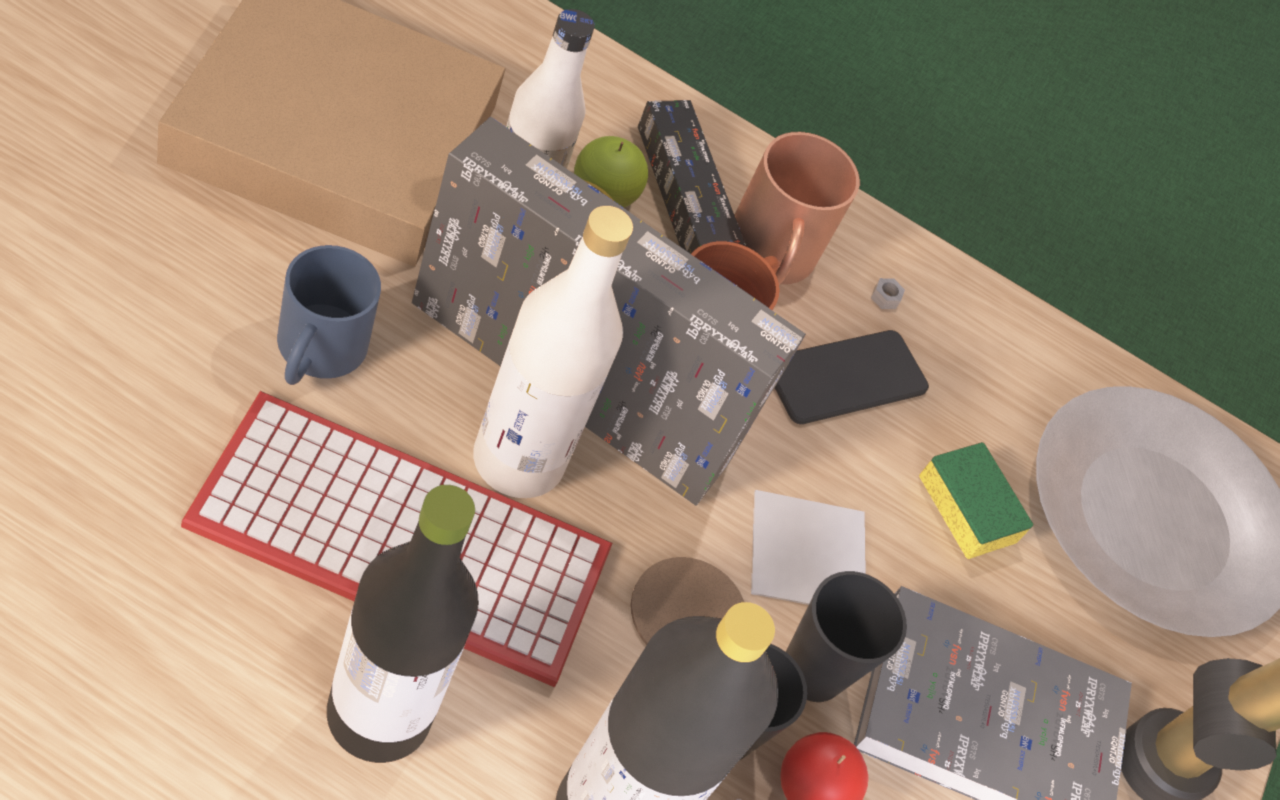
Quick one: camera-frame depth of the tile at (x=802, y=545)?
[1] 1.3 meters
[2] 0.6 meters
1
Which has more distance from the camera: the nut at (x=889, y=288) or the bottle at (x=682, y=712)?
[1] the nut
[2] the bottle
1
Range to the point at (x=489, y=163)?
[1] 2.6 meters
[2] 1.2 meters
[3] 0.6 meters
2
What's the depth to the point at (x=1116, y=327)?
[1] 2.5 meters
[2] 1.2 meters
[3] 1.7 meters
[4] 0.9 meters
1
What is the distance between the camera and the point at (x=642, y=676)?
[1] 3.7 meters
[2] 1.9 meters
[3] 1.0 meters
3
